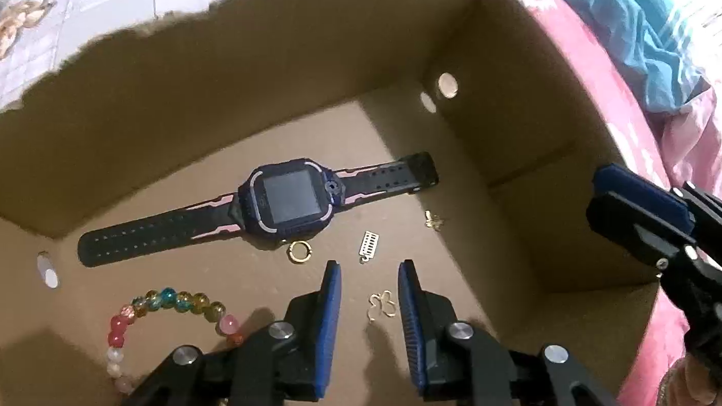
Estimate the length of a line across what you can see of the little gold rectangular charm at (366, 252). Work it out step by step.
Real size ≈ 2.0 cm
Endpoints: (363, 264), (373, 232)
Size in pixels = √((373 - 363)² + (264 - 232)²) = 34 px
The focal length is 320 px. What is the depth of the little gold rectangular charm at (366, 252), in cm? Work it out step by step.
Distance from the camera = focal length · real size / size in pixels = 320 · 2.0 / 34 = 18.8 cm
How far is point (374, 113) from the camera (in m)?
0.218
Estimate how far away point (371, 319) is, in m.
0.176
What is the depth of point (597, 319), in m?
0.147
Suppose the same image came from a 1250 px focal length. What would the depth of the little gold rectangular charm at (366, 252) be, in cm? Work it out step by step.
Distance from the camera = focal length · real size / size in pixels = 1250 · 2.0 / 34 = 73.5 cm
